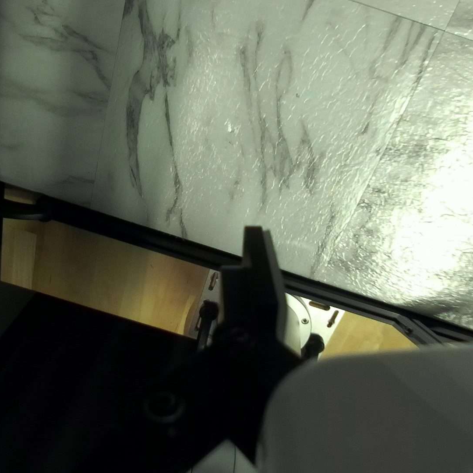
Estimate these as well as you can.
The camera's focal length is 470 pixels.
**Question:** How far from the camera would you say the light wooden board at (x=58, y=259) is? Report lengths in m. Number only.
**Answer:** 0.661

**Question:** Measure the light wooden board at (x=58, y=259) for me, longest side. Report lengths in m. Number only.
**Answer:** 0.285

